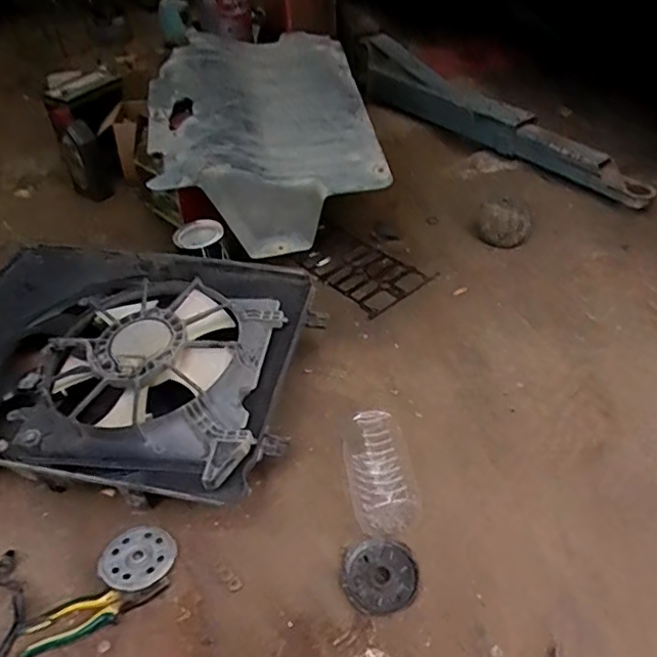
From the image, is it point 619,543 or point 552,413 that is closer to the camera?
point 619,543

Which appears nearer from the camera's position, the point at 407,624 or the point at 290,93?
the point at 407,624

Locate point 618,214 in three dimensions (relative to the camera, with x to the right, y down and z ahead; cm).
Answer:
(71.1, -28.0, 140.7)

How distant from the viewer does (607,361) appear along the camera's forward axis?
3.482 feet

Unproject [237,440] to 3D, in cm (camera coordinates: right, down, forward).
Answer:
(-13.5, 16.7, 85.7)

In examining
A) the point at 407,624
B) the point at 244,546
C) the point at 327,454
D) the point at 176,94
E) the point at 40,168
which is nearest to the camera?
the point at 407,624

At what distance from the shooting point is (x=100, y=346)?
0.97 meters

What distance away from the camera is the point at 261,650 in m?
0.74

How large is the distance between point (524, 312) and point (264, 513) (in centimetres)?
64.9

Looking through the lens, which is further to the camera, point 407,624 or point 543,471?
point 543,471

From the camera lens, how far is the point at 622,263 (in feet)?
4.15

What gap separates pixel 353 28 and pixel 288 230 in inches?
36.44

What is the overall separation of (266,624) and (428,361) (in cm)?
53.8

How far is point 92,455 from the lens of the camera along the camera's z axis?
897 mm

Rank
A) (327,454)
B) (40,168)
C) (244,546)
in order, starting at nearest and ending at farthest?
1. (244,546)
2. (327,454)
3. (40,168)

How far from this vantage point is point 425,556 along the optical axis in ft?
2.67

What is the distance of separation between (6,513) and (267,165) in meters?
0.79

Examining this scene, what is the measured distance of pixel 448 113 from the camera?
1.73 metres

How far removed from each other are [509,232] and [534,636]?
2.788 feet

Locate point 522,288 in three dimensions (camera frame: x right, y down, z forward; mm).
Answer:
(409, -85, 1209)

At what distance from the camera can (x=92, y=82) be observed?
5.015 feet

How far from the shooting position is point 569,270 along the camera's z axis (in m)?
1.24

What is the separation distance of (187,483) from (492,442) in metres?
0.50
